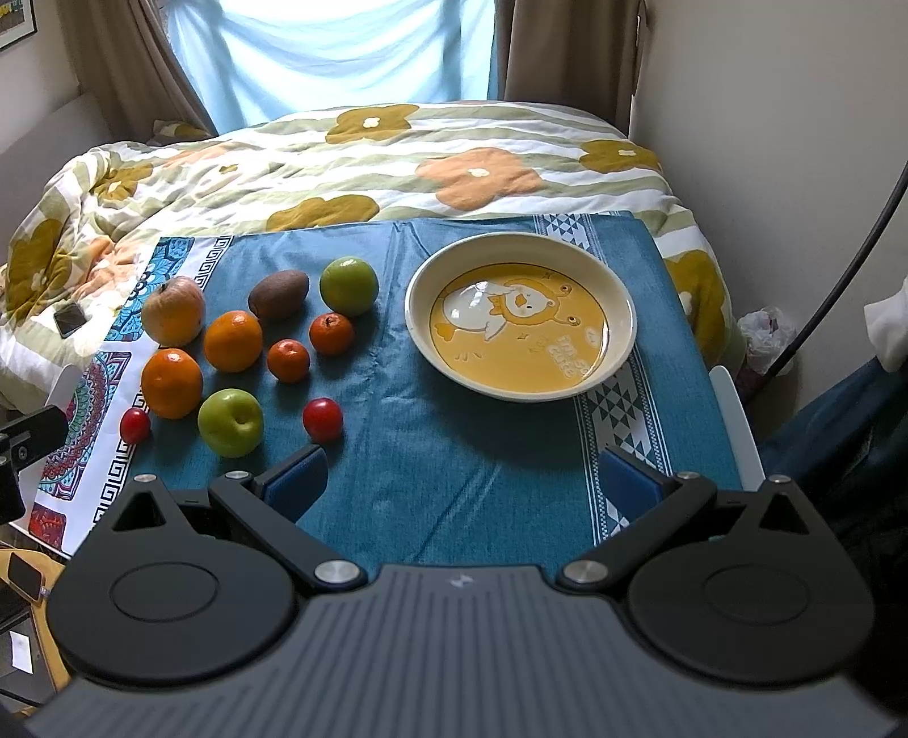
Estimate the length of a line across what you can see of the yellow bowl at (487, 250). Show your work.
Real span ≈ 20.1 cm
Opposite edges: (408, 285), (632, 348)
Span in pixels = √((632 - 408)² + (348 - 285)²) = 233 px
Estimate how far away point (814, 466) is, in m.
0.327
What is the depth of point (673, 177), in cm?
114.9
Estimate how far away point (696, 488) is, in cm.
7.9
